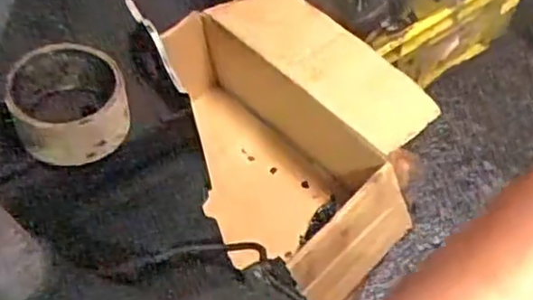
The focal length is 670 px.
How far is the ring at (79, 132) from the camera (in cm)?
53.8
